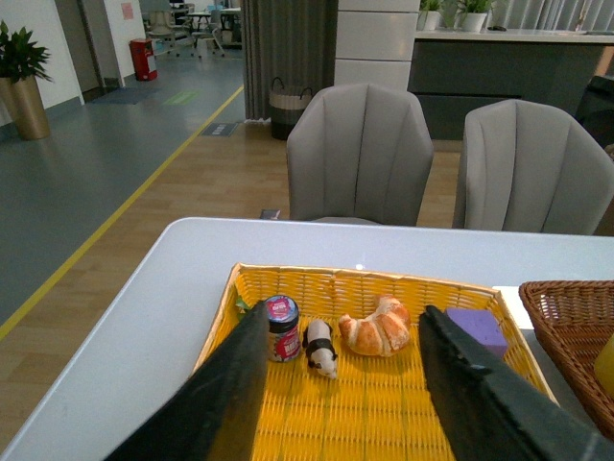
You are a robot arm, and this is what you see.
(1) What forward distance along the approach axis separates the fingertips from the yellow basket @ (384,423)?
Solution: 0.186 meters
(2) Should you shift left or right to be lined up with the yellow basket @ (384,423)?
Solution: right
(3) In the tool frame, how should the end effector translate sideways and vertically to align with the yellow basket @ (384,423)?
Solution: 0.078 meters to the right; 0.324 meters down
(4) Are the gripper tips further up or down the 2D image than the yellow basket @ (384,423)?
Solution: up
